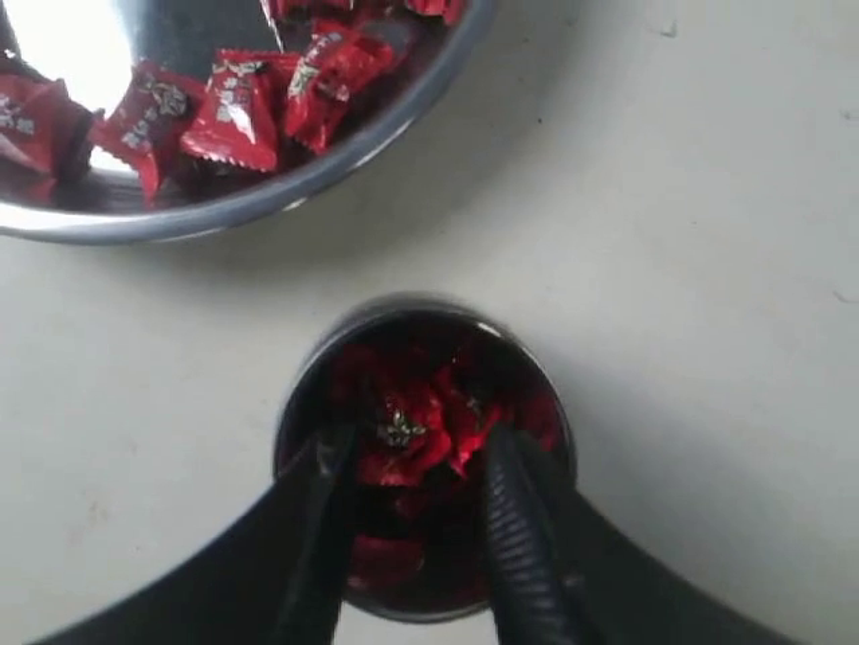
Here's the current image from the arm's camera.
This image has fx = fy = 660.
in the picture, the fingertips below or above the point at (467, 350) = Below.
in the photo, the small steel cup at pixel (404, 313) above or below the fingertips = Above.
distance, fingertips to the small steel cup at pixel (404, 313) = 1.6 inches.
